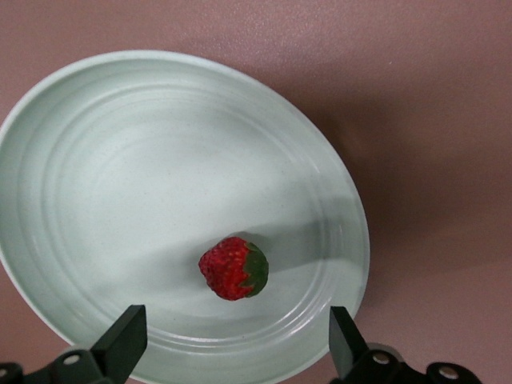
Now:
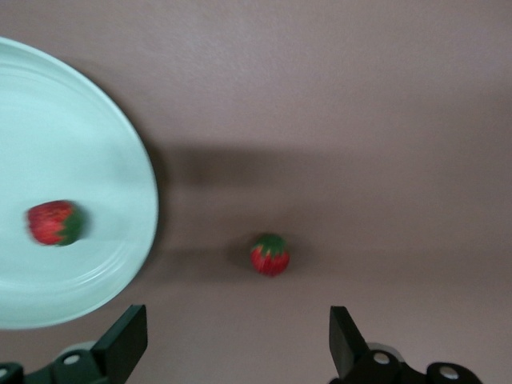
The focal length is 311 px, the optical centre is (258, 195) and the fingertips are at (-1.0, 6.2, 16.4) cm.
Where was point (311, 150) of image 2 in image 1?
out of view
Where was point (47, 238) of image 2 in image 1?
[234, 291]
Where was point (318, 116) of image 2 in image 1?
out of view
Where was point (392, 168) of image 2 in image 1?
out of view
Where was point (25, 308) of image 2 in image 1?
[240, 366]
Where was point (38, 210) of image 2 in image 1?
[210, 260]
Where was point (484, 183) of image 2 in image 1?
out of view
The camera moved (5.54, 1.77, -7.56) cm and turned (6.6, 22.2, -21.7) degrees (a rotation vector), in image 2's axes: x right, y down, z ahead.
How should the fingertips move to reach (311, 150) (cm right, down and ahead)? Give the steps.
Match in image 1: out of view, so can't triangulate
Depth ≈ 24.4 cm
Right of the camera = (x - centre x) * depth / focal length = (311 - 258) * 24.4 / 311 = 4.2 cm
Down from the camera = (y - centre y) * depth / focal length = (150 - 195) * 24.4 / 311 = -3.5 cm
Offset = (right, down, depth) - fingertips = (4.2, -3.5, 24.4) - (-1.0, 6.2, 16.4) = (5.2, -9.7, 8.0) cm
Would closing now pinch that exact spot? no
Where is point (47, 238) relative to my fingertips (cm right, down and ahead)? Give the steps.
Match in image 1: (234, 291)
Lens distortion: small
With the camera's turn undone = (234, 291) rotated by (-6.6, -22.2, 21.7) degrees = (50, 304)
Parallax in y = 304 - 238 = 66 px
Pixels from centre = 304 - 195 = 109 px
Depth = (focal length * move down - pixels from centre * move ahead) / parallax = (311 * 1.77 - 109 * (-7.56)) / 66 = (550.47 - (-824.04)) / 66 = 1374.51 / 66 = 20.8 cm
Right of the camera ≈ -14.3 cm
Down from the camera ≈ 2.9 cm
Offset = (right, down, depth) - fingertips = (-14.3, 2.9, 20.8) - (-1.0, 6.2, 16.4) = (-13.3, -3.3, 4.4) cm
Would closing now pinch that exact spot? no
